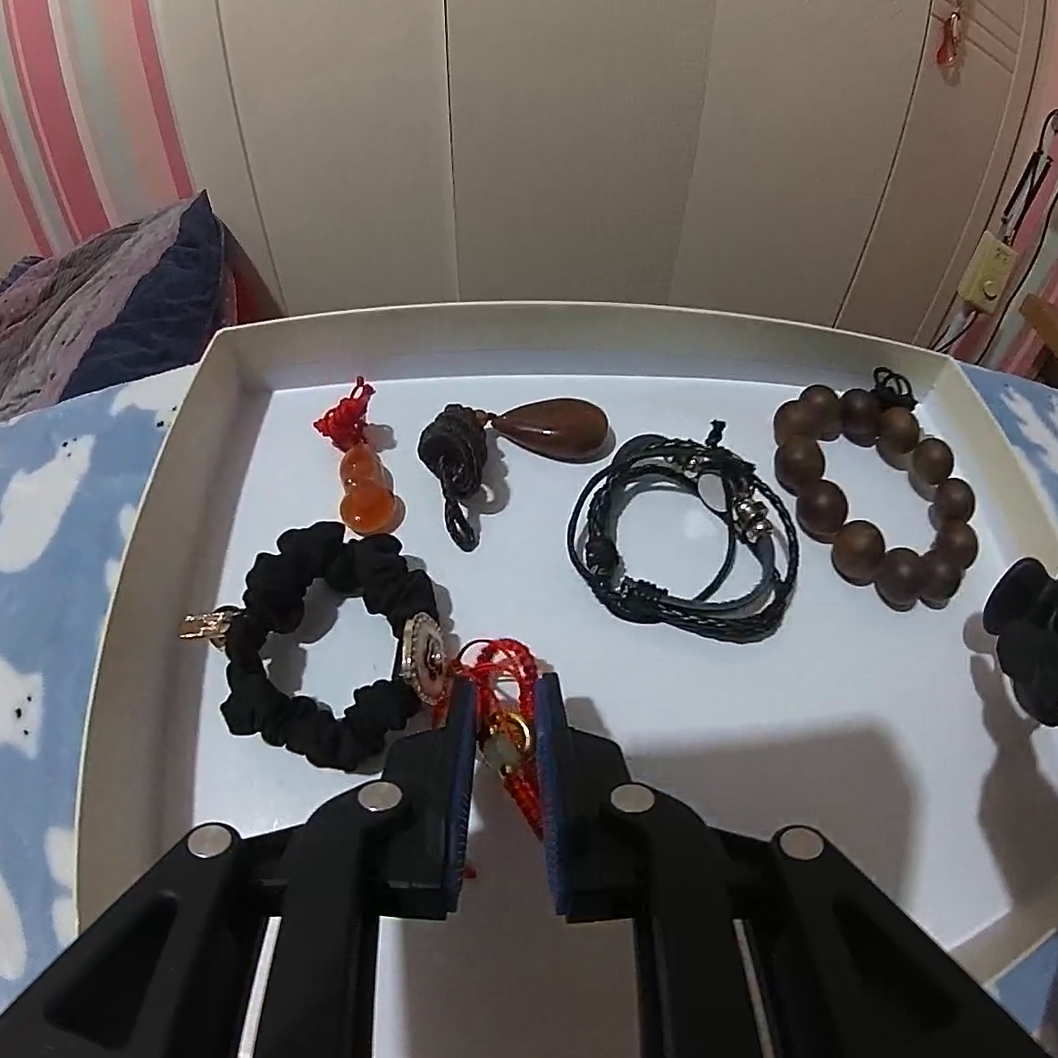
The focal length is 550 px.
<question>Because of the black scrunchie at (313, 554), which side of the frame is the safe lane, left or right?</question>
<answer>right</answer>
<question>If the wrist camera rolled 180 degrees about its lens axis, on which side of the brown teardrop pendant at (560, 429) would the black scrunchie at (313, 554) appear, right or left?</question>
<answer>right</answer>
